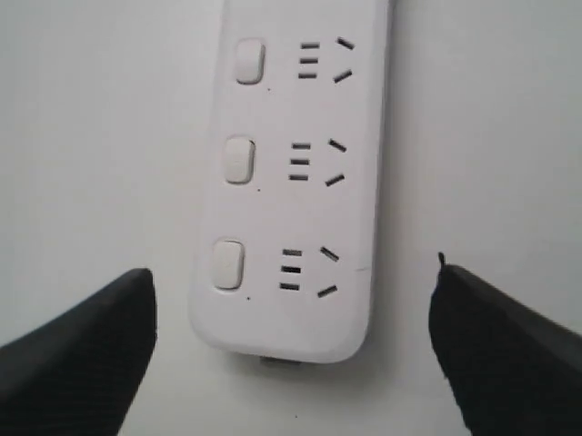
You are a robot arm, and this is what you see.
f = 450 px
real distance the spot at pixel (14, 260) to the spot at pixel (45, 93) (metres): 0.09
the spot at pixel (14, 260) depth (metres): 0.23
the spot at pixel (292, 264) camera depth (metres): 0.17
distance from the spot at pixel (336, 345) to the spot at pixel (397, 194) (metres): 0.07
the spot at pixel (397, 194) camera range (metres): 0.19
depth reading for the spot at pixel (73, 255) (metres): 0.23
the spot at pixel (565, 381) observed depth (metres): 0.07
